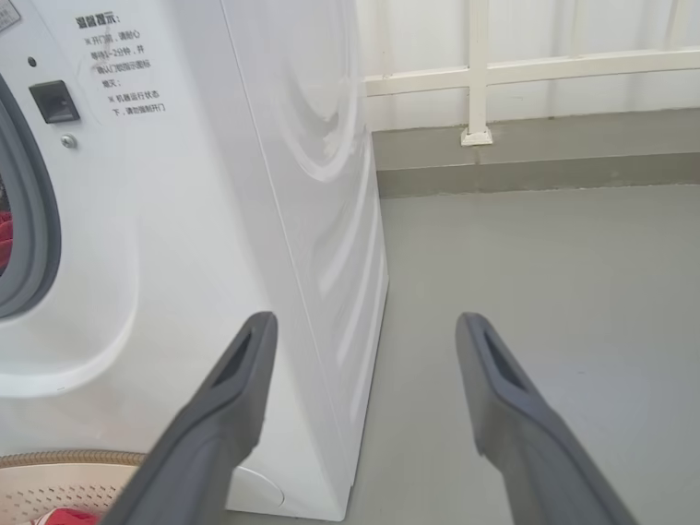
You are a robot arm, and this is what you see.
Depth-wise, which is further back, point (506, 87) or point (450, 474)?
Point (506, 87).
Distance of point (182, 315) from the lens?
About 0.299m.
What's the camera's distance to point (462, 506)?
About 0.474m.
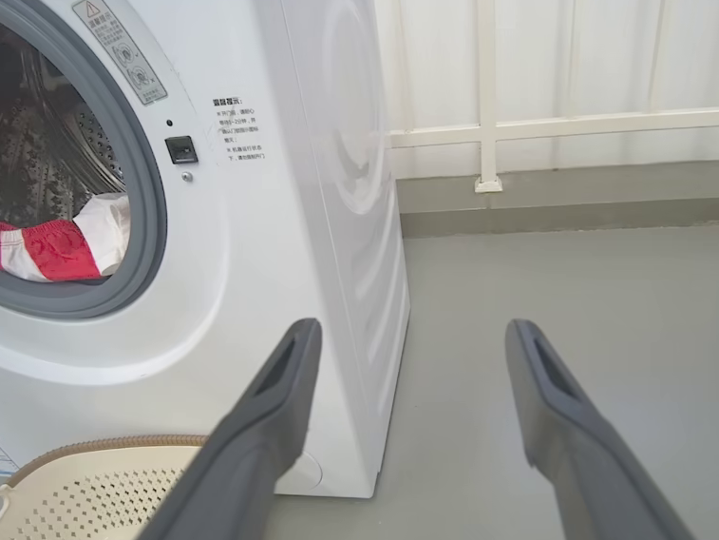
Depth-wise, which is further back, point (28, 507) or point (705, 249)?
Point (705, 249).
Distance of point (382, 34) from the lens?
About 0.996m.
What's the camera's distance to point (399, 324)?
About 0.769m.
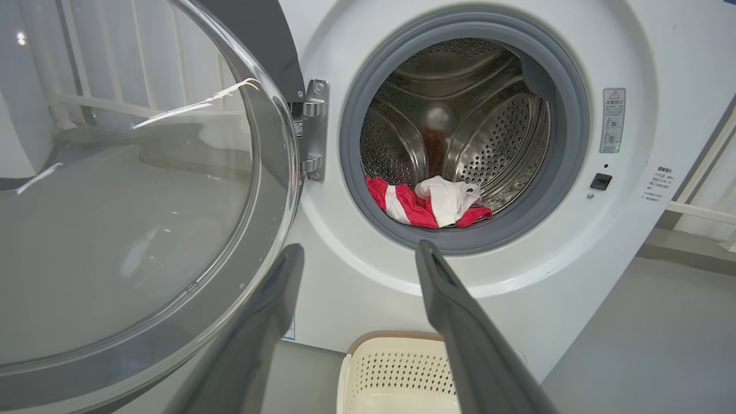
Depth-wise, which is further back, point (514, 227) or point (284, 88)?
Point (514, 227).
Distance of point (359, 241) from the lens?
About 0.456m.
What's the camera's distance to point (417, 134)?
About 0.658m.
